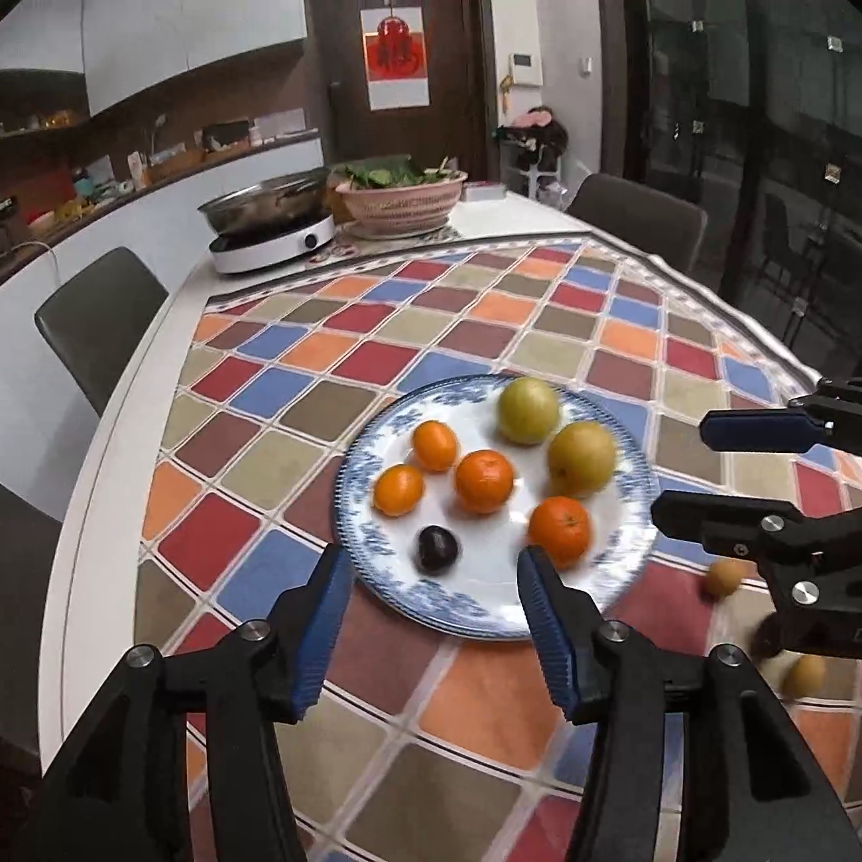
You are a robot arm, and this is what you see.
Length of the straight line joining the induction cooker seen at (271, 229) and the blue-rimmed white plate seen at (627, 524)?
~27.4 inches
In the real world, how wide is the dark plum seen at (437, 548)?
~0.9 inches
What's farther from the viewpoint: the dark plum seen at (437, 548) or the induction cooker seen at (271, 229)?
The induction cooker
